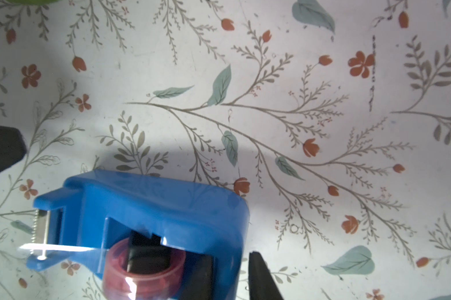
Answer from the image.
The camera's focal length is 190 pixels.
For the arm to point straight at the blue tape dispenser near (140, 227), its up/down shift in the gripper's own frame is 1.2cm up.
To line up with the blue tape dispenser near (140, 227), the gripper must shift left.
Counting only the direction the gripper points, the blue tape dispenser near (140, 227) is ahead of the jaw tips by 1.0cm.
